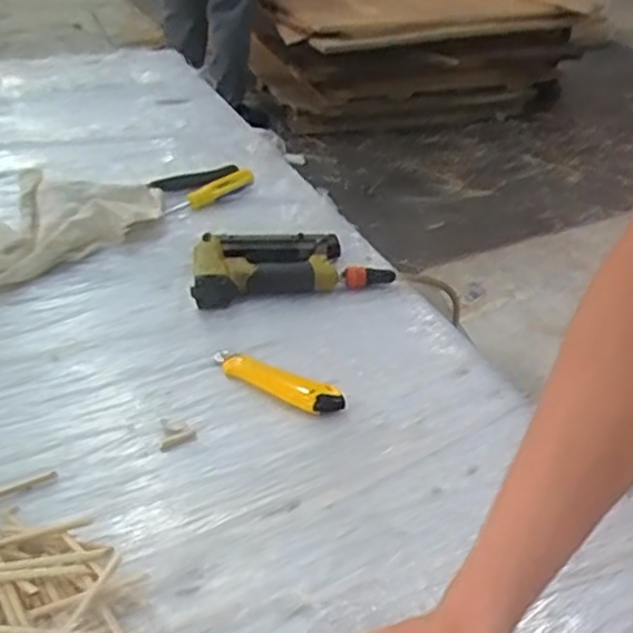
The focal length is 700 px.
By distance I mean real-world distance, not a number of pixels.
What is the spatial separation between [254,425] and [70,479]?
0.569 feet

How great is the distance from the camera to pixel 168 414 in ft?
2.289

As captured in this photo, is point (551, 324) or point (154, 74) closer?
point (154, 74)

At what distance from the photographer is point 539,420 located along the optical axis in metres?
0.375

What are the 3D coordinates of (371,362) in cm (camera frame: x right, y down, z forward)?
(6.3, 5.3, 78.7)

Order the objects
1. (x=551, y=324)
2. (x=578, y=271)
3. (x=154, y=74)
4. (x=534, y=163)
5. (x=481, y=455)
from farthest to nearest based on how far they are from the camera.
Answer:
(x=534, y=163) → (x=578, y=271) → (x=551, y=324) → (x=154, y=74) → (x=481, y=455)

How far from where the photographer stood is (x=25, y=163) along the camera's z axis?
1174 mm

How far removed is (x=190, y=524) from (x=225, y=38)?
95.44 inches

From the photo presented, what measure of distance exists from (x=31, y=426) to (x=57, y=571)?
0.186 meters

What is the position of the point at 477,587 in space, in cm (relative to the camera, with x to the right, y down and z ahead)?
(8.6, 14.5, 35.4)

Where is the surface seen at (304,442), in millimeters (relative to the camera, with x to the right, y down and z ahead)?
(-11, 123, 672)

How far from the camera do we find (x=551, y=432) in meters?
0.368

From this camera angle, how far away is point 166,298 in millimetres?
868

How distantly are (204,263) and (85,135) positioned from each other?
1.750ft

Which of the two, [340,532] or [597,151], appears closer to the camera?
[340,532]

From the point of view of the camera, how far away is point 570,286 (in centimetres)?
188.5

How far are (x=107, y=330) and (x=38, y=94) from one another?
796 millimetres

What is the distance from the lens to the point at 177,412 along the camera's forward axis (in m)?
0.698

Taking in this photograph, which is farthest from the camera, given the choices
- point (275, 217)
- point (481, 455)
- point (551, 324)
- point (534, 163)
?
point (534, 163)

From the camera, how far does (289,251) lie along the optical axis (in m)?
0.931

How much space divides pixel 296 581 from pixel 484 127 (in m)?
2.507

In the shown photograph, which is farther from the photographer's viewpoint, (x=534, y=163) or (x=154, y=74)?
(x=534, y=163)

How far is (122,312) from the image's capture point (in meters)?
0.838
